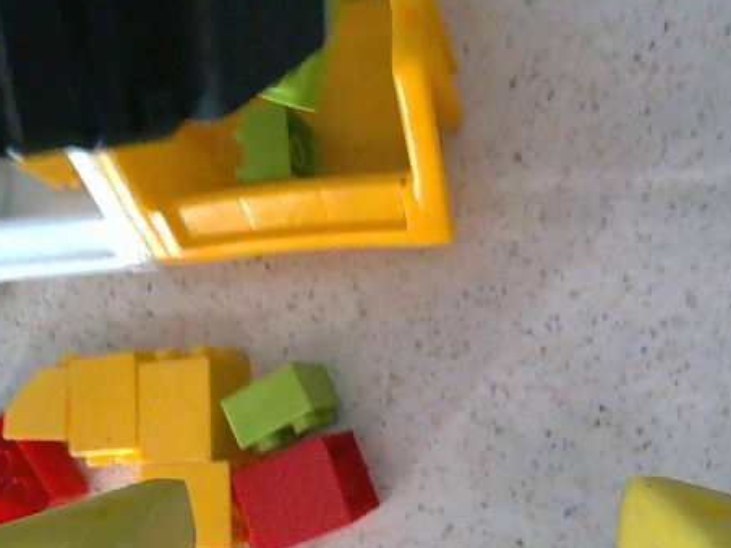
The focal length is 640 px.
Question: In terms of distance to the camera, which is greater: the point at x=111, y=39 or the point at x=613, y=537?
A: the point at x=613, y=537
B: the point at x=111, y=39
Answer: A: the point at x=613, y=537

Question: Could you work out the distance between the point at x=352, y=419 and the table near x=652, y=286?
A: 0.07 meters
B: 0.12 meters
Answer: B: 0.12 meters

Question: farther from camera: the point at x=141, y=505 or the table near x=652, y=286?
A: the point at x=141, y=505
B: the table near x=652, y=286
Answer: B: the table near x=652, y=286

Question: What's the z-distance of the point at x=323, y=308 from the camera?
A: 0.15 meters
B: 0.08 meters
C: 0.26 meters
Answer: C: 0.26 meters

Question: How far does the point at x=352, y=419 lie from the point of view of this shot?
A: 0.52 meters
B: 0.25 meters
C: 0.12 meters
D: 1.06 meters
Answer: B: 0.25 meters

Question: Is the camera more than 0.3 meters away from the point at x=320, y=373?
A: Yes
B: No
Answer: B: No

